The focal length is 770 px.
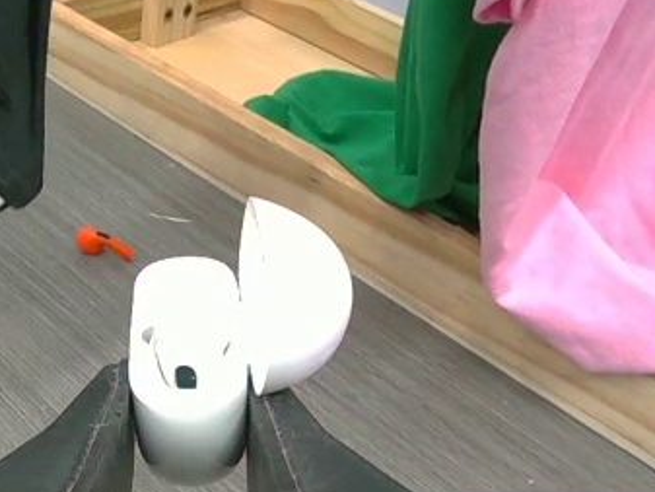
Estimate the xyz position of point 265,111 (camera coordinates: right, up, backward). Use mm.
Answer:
(-39, 82, -477)

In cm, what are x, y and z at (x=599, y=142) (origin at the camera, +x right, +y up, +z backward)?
(12.4, 4.7, -38.2)

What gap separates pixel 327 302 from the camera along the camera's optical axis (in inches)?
5.12

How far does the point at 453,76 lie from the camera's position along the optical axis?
0.35 metres

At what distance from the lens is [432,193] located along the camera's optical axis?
39.3cm

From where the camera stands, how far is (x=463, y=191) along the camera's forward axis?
0.40 metres

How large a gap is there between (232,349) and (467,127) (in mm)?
268

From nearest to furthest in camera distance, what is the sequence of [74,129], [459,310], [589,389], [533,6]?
[533,6]
[589,389]
[459,310]
[74,129]

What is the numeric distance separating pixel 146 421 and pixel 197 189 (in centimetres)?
35.6

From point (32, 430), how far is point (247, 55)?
39.6 centimetres

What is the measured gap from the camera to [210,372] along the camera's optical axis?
125mm

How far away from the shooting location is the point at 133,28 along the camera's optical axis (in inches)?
23.11

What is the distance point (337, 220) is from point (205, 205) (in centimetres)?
8.4

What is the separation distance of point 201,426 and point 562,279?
25.8 centimetres

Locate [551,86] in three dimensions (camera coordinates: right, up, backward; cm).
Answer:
(7.7, 5.5, -28.6)

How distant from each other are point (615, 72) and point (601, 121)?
25 mm

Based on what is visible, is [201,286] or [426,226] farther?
[426,226]

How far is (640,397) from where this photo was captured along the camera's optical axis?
14.51 inches

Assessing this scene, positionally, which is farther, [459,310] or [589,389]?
[459,310]

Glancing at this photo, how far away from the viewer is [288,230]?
0.14m

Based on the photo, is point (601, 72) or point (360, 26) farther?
point (360, 26)

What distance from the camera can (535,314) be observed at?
0.35m

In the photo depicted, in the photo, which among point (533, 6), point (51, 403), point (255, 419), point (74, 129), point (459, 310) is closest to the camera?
point (255, 419)
